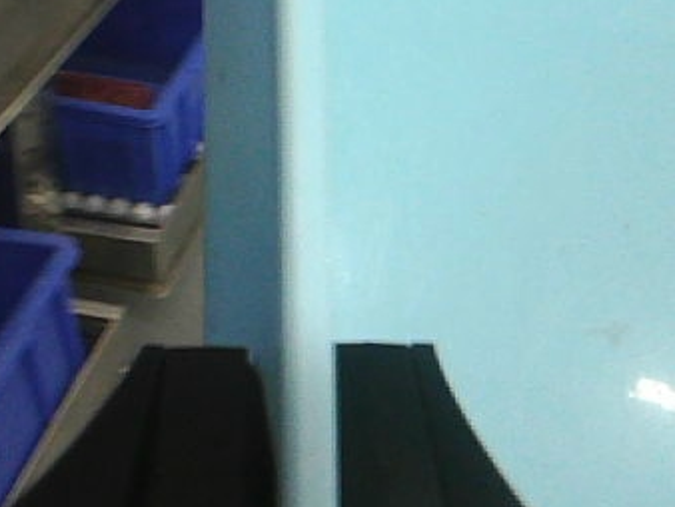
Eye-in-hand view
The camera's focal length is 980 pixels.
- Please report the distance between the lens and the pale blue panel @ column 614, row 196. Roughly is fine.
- 230 mm
